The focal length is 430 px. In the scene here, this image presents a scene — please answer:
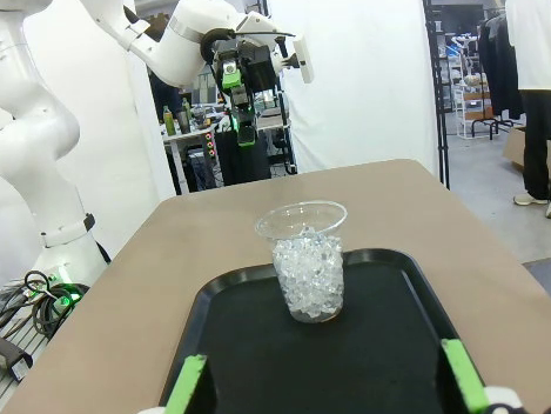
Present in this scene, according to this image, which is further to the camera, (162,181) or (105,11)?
(162,181)

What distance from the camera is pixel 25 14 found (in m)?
0.699

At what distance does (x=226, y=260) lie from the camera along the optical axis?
60.9 centimetres

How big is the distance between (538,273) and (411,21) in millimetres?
1605

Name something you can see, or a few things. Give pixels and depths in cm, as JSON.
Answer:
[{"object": "iced cup", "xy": [313, 258], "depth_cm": 39.2}]

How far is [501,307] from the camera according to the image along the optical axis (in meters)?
0.382

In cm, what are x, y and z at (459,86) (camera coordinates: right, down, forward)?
(228.5, -152.1, 478.4)

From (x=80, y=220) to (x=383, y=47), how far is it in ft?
6.911

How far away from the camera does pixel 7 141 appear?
648 mm

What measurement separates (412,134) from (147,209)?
5.347ft

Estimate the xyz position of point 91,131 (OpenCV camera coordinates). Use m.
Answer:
(-0.876, -0.363, 1.857)

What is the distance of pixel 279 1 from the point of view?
7.727ft

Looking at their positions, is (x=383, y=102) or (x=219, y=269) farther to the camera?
(x=383, y=102)

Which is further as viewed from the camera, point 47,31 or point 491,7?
point 491,7

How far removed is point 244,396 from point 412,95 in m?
2.414

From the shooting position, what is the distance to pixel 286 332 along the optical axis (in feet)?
1.380

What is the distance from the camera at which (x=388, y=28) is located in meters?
2.312

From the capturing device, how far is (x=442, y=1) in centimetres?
530.0
